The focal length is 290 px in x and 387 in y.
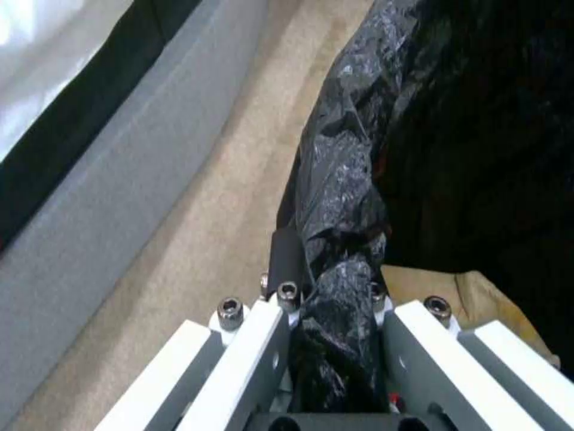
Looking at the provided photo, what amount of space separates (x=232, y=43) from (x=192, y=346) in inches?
23.91

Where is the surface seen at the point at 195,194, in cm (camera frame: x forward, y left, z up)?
(59.0, 18.9, 3.6)

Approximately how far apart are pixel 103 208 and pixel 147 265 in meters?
0.13

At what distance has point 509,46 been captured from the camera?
0.16 meters

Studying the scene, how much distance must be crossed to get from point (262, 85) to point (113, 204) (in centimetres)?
41.7

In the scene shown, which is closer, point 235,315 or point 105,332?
point 235,315

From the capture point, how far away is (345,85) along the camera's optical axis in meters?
0.13

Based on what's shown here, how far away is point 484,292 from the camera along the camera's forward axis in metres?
0.24

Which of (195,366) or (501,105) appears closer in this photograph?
(195,366)

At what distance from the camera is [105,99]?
0.38m

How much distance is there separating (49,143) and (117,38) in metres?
0.13

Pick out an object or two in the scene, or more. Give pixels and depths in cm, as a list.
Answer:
- crumpled brown paper bag (479, 300): 23.4 cm

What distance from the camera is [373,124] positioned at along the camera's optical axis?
12.7 cm

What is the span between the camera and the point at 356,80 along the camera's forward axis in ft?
0.42

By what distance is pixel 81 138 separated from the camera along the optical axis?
368 mm

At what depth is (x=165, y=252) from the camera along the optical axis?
538mm

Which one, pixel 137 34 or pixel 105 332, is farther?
pixel 105 332

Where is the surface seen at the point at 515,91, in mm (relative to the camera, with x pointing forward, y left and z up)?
(177, -137, 58)
